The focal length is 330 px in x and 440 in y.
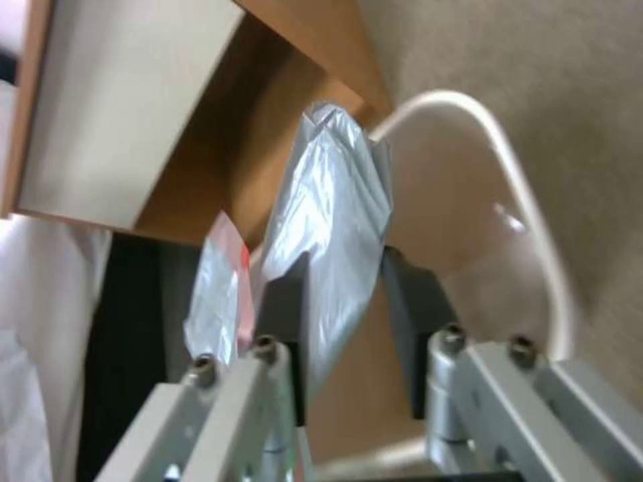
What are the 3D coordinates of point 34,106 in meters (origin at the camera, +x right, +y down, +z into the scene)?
(-0.306, -0.109, 0.338)

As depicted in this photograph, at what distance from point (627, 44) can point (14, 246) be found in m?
0.82

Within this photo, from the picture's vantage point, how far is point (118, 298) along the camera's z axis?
56.9 cm

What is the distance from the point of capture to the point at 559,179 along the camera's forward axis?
370 mm

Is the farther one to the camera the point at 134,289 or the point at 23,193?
the point at 134,289

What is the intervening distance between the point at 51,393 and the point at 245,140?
46.2 cm

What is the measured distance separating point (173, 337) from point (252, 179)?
0.29 meters

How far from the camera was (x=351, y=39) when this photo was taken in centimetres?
53.4

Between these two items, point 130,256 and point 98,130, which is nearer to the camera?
point 98,130

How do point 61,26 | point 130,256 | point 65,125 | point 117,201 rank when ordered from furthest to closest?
point 130,256, point 117,201, point 65,125, point 61,26

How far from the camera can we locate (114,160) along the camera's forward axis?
0.43 meters

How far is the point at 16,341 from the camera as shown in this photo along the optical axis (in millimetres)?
398

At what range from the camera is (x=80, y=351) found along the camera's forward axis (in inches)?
18.87

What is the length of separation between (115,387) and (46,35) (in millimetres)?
385

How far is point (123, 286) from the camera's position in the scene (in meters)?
0.59

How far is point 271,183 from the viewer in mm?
629

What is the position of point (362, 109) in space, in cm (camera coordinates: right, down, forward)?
(6.2, -16.0, 51.4)

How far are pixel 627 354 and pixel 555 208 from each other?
0.420 ft

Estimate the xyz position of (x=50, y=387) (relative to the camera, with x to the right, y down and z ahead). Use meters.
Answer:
(-0.361, 0.142, 0.422)

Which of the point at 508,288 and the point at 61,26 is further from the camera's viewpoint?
the point at 508,288

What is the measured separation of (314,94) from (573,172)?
0.39m

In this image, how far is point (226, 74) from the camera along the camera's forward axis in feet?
2.44

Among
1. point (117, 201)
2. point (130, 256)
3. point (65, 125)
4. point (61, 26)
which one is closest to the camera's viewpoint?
point (61, 26)
